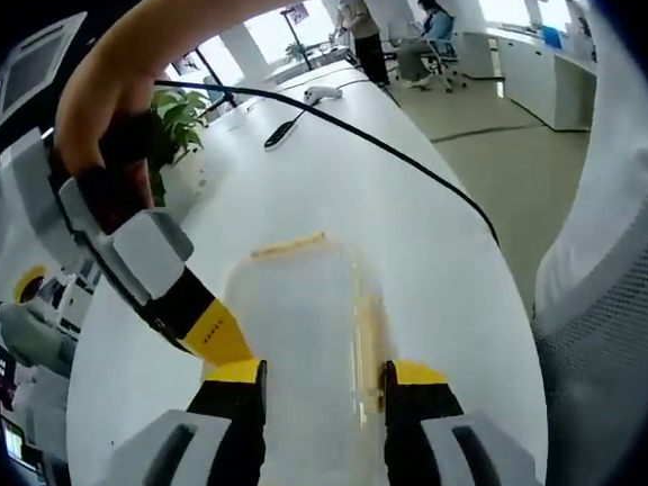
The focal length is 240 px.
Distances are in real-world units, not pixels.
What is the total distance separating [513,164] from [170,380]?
6.297ft

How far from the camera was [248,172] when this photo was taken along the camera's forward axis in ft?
1.597

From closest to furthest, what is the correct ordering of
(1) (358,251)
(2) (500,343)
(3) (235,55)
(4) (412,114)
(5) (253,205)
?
1. (2) (500,343)
2. (1) (358,251)
3. (5) (253,205)
4. (4) (412,114)
5. (3) (235,55)

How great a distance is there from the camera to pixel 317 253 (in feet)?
0.846

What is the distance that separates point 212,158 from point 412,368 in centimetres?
86.4

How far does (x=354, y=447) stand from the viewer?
122mm

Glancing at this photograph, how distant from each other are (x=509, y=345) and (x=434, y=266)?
9.9 cm

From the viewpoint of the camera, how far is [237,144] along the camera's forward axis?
69.3 cm

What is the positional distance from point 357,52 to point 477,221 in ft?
10.737

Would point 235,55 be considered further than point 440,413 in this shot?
Yes

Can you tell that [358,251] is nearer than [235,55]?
Yes

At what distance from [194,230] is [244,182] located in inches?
5.59

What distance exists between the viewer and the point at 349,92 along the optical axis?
606mm

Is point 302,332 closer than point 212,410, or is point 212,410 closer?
point 212,410

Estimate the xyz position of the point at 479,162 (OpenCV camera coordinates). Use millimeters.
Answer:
(1065, -564, 1314)

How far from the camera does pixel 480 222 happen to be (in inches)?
7.98

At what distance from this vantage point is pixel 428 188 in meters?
0.257

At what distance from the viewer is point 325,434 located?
0.134 m

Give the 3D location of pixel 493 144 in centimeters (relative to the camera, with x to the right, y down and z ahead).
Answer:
(128.9, -76.9, 136.7)

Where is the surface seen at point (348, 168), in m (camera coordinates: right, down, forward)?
(0.036, -0.111, 0.342)

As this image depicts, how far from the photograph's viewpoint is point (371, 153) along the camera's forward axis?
1.131ft

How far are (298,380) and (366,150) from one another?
33.3 centimetres

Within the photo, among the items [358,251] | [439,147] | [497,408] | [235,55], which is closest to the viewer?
[497,408]
